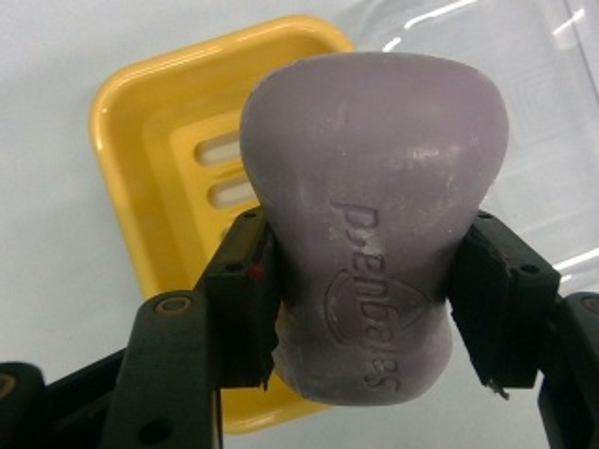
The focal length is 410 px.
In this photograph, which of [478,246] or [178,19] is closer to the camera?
[478,246]

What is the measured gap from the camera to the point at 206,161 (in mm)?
160

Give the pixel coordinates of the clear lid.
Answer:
(575, 141)

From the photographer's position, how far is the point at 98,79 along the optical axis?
0.558 ft

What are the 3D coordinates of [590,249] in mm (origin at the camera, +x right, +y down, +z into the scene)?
(123, 11, 163)

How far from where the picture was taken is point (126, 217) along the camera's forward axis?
0.442 ft

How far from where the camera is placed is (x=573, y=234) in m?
0.163

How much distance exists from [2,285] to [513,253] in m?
0.195

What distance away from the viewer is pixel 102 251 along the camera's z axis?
0.174 m

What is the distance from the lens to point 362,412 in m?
0.172

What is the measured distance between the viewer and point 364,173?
65 mm

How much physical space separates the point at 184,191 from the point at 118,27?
74 millimetres

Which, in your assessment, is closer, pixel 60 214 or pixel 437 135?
pixel 437 135

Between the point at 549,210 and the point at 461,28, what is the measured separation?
0.084 m

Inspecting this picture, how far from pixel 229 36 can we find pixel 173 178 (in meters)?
0.056

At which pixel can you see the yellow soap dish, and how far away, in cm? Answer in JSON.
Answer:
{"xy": [163, 131], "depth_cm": 15.5}

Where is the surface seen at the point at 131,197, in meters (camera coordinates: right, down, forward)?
(-0.055, -0.009, 0.137)

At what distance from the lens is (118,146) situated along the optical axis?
13.8cm
